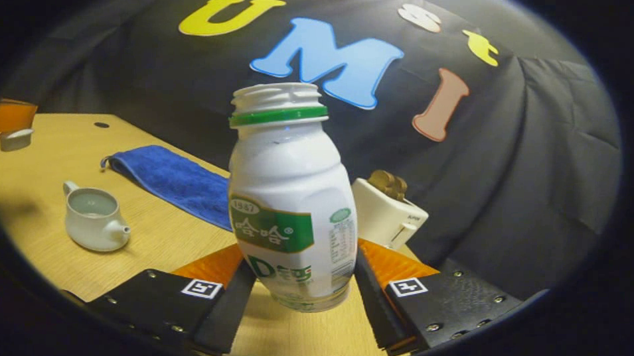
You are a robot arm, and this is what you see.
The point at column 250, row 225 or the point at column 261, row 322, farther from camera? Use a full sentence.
Comparing how far the point at column 250, row 225 and the point at column 261, row 322 are from the camera, the farther is the point at column 261, row 322.
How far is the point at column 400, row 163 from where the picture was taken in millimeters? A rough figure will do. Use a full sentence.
Along the camera's viewing axis, the point at column 400, row 163 is 540 millimetres out.
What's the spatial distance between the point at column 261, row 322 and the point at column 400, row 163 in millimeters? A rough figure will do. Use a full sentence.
The distance from the point at column 261, row 322 to the point at column 400, row 163 is 537 millimetres.
